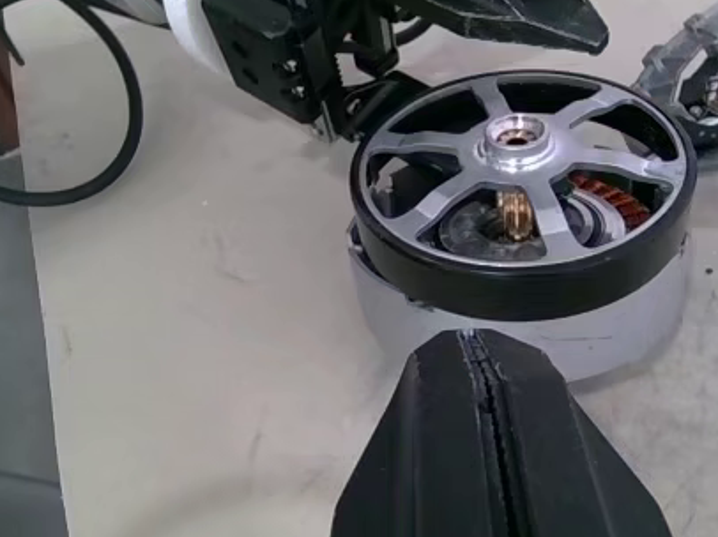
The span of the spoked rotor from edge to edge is 8 cm.
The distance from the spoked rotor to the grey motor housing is 4 cm.
